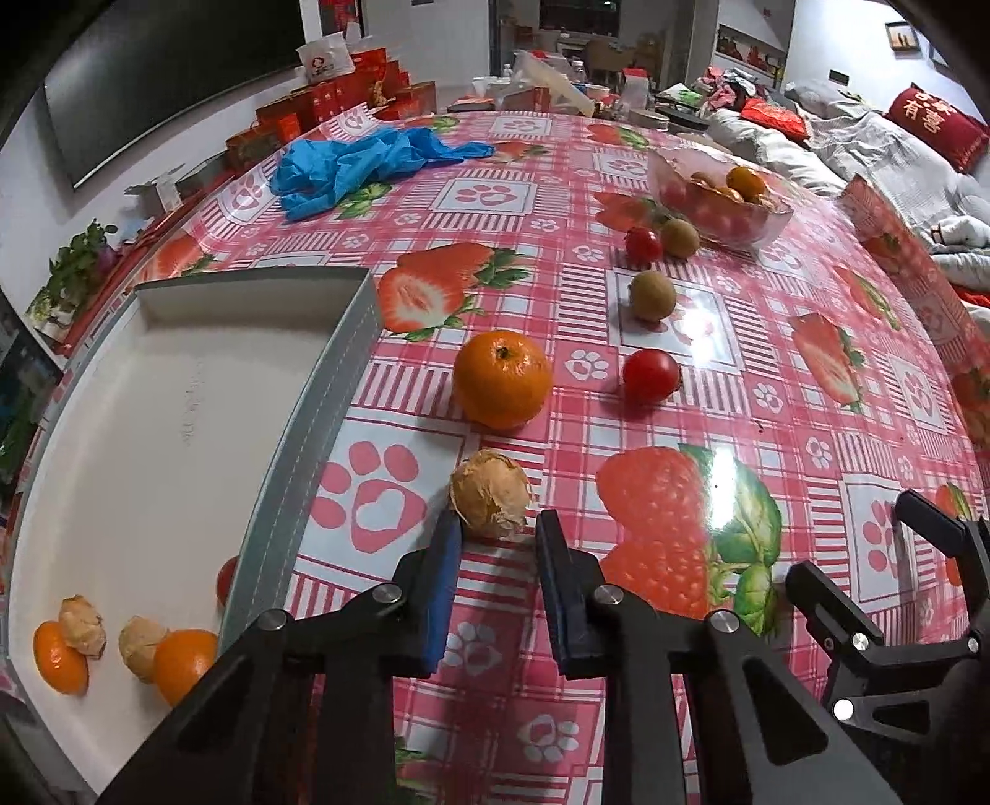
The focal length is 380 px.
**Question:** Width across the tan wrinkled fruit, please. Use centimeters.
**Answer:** around 3 cm

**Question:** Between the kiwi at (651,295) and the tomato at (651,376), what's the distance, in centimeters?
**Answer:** around 5 cm

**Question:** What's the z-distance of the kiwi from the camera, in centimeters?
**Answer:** around 17 cm

